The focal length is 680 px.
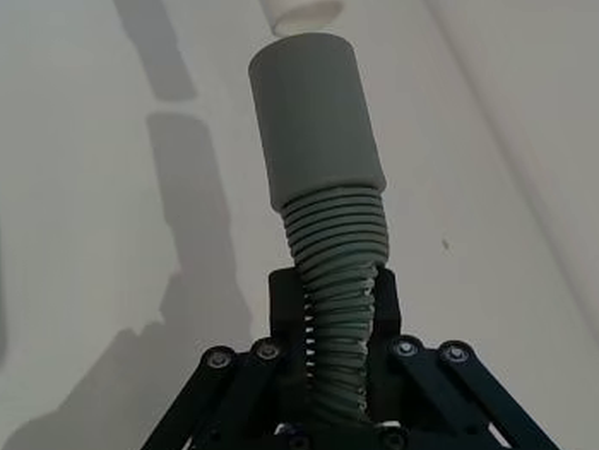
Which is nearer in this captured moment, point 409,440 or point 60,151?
point 409,440

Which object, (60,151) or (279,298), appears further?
(60,151)

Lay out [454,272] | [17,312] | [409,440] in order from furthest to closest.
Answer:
[454,272]
[17,312]
[409,440]

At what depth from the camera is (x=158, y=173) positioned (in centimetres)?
27.3

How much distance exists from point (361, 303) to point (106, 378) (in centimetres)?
10.6

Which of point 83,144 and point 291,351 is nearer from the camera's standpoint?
point 291,351

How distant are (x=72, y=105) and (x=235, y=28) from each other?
4.46 inches

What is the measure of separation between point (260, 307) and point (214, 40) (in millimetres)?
137

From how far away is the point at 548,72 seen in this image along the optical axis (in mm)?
647

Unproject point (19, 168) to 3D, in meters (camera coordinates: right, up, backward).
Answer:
(-0.098, 0.020, -0.235)

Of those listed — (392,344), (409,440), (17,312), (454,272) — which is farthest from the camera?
(454,272)

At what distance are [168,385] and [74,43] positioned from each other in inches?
5.61

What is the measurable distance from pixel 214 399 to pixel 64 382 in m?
0.09

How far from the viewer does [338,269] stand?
0.529 ft

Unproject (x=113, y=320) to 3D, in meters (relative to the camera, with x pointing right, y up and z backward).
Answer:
(-0.064, -0.033, -0.234)

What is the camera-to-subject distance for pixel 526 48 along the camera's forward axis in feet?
2.17

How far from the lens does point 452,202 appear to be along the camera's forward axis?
0.51m

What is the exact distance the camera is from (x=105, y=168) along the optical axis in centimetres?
25.8

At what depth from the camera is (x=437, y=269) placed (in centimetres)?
45.0

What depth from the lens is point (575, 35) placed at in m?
0.63

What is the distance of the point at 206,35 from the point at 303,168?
18.6 centimetres

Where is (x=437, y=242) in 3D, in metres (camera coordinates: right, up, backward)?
(0.096, -0.012, -0.467)

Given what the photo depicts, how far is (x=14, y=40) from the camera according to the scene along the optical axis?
25.5cm
